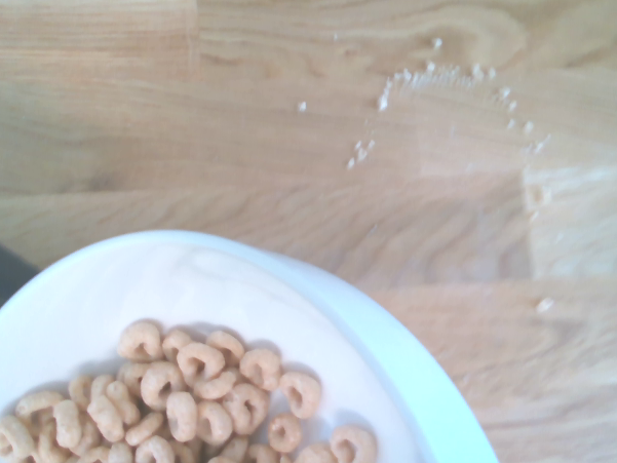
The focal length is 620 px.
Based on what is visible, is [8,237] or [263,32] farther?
[263,32]

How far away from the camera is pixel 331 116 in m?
0.289

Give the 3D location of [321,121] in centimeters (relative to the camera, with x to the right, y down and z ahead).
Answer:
(0.6, -5.1, 28.8)

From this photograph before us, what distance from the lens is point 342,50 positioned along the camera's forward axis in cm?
29.5

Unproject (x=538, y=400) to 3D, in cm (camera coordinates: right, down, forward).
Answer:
(10.3, 7.6, 28.1)

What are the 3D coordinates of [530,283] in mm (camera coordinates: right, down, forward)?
(102, 24, 289)

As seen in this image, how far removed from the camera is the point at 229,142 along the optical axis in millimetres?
280

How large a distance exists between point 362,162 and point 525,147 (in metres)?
0.079

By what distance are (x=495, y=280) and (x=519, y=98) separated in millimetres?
90

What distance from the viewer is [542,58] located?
0.308 metres

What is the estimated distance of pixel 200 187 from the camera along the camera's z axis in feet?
0.903

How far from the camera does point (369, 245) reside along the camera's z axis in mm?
282

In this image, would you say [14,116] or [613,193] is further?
[613,193]

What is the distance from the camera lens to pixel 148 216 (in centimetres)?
27.0

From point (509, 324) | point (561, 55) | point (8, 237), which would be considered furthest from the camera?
point (561, 55)

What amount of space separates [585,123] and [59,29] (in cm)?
24.9

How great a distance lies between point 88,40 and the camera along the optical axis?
280mm

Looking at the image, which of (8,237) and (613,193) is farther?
(613,193)

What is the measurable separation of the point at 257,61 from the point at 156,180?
0.072 m

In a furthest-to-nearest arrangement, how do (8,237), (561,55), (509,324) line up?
(561,55) → (509,324) → (8,237)

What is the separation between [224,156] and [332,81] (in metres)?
0.062

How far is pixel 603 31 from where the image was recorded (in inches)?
12.37

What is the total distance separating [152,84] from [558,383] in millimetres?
227
